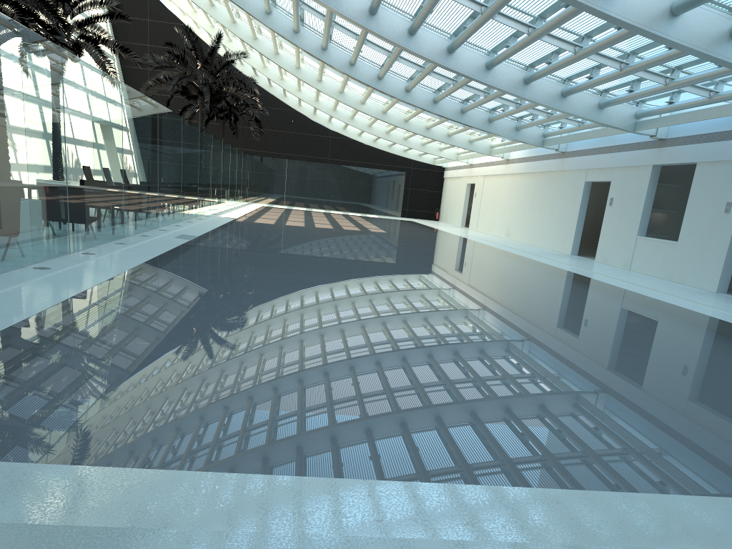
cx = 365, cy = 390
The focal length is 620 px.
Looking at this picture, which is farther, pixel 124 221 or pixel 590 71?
pixel 590 71

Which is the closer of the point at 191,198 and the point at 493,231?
the point at 191,198

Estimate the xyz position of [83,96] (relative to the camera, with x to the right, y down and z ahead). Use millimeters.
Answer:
(-4084, -4252, 9026)

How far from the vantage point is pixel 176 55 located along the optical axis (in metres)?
23.6

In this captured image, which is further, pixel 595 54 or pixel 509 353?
pixel 595 54

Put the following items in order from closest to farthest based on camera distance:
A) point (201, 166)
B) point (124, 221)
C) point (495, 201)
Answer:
point (124, 221) → point (201, 166) → point (495, 201)

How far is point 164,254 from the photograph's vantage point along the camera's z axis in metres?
10.2

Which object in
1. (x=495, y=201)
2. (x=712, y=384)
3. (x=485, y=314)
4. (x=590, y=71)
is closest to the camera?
(x=712, y=384)

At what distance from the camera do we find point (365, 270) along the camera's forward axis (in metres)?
10.9

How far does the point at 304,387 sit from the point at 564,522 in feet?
6.76

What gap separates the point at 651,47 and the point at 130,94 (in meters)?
9.43

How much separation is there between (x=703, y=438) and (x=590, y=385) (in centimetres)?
111

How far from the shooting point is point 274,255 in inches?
462

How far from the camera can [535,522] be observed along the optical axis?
8.80ft

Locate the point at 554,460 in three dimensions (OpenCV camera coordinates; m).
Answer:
(1.04, 0.38, 3.43)

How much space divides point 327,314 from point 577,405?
124 inches

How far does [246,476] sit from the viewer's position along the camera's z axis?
286 centimetres

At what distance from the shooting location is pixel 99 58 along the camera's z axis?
18.2 metres

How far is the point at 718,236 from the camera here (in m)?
13.0

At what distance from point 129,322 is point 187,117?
31376 millimetres

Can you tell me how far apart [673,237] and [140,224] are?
14360 millimetres

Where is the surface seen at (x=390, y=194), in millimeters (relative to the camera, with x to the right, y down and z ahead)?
(1486, -11787, 37540)

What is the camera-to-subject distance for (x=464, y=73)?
1422 centimetres
